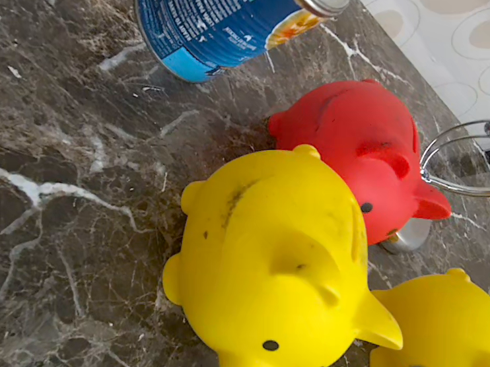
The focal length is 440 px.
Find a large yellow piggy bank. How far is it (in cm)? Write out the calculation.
Position in the image: (265, 278)
Edge pixels: (180, 305), (365, 235)
Apparent size = √((365 − 180)² + (305 − 235)²) = 198 px
True size ≈ 9.9 cm
Distance from the camera = focal length × true size / apparent size = 440 × 9.9 / 198 = 22.0 cm
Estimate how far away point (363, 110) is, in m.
0.300
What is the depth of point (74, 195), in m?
0.232
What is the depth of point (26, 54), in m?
0.231
